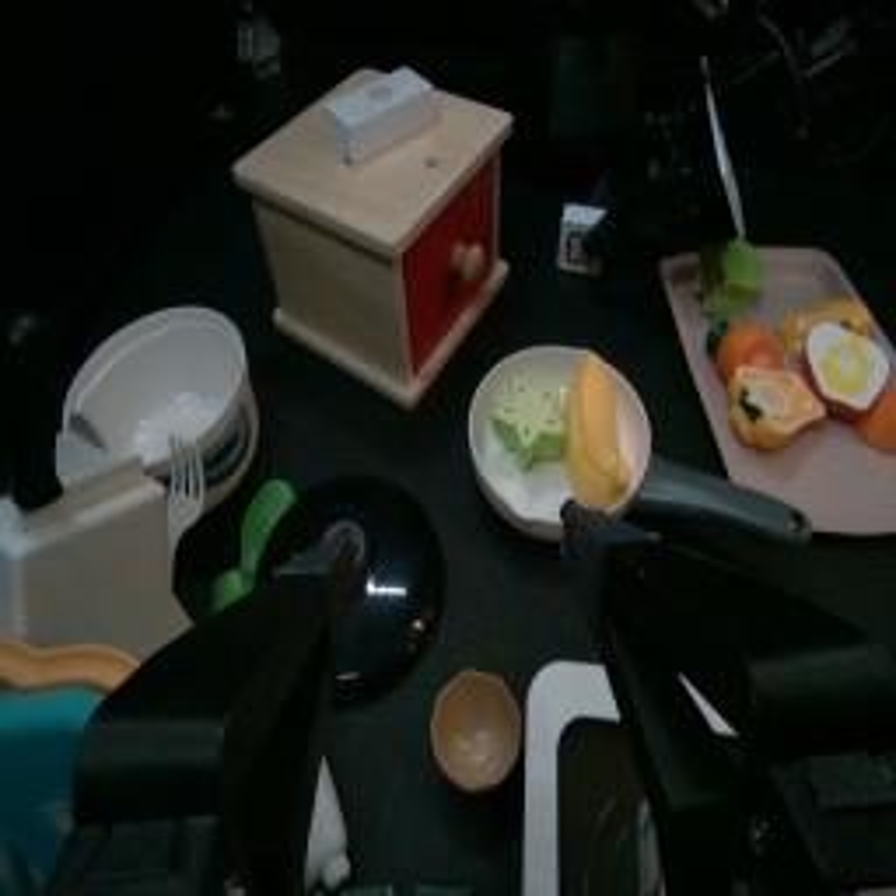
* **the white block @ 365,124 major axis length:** 3.0 in
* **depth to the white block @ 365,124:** 14.7 in
